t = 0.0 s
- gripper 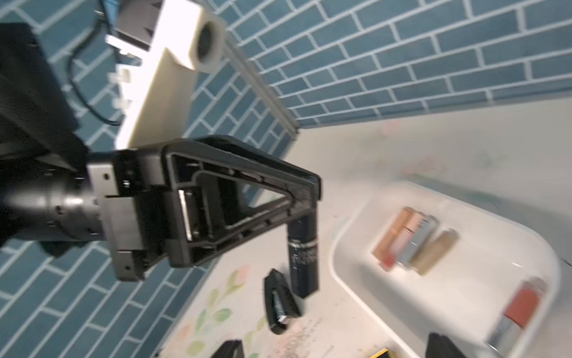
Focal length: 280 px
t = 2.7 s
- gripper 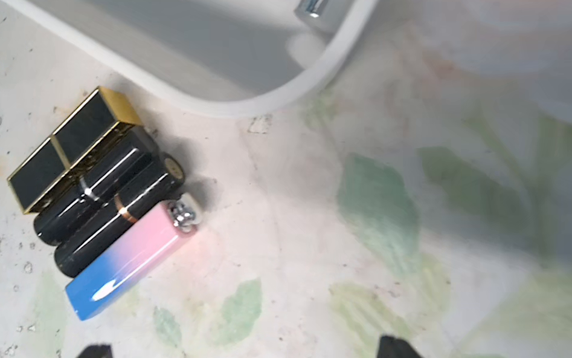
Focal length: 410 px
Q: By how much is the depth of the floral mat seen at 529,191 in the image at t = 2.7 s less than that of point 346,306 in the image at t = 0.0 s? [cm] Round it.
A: 23
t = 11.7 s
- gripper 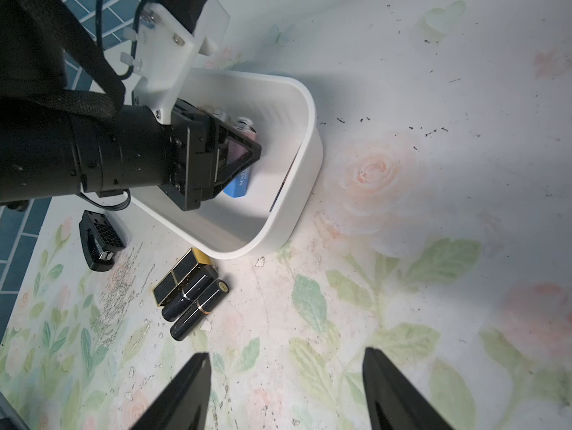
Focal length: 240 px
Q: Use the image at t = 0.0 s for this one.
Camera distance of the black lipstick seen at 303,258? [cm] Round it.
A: 19
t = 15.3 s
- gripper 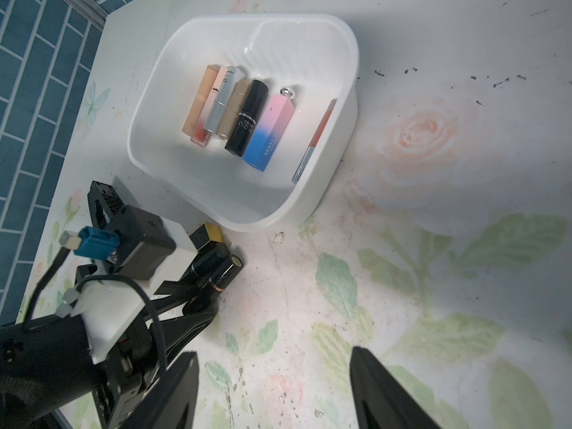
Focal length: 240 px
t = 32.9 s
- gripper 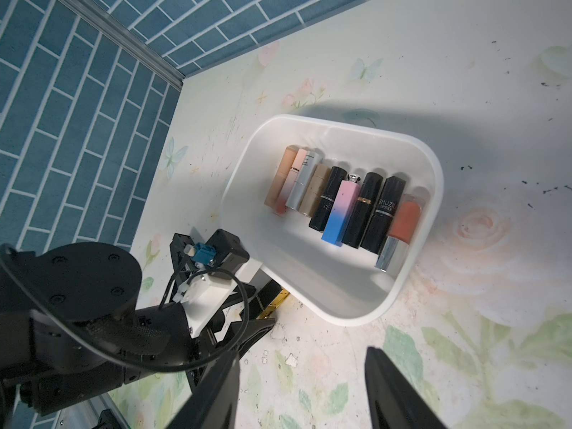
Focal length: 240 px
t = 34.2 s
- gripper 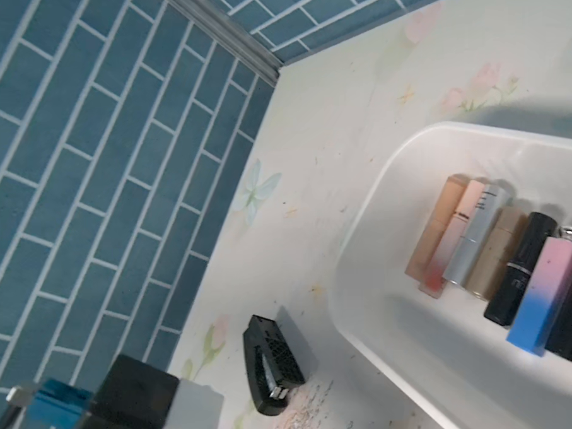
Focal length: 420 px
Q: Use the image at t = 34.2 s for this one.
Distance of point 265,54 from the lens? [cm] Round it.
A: 80
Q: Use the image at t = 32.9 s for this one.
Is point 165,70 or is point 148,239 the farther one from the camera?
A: point 165,70
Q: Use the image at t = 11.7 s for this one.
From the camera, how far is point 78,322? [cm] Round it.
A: 37
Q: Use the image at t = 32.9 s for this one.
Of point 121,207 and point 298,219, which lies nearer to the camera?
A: point 298,219
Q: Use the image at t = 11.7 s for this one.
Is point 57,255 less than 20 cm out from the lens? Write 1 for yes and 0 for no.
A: 0
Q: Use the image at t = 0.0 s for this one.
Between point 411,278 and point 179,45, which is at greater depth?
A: point 411,278
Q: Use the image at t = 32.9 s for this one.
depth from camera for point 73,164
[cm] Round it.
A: 57
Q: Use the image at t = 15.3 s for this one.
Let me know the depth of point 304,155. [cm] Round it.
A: 23
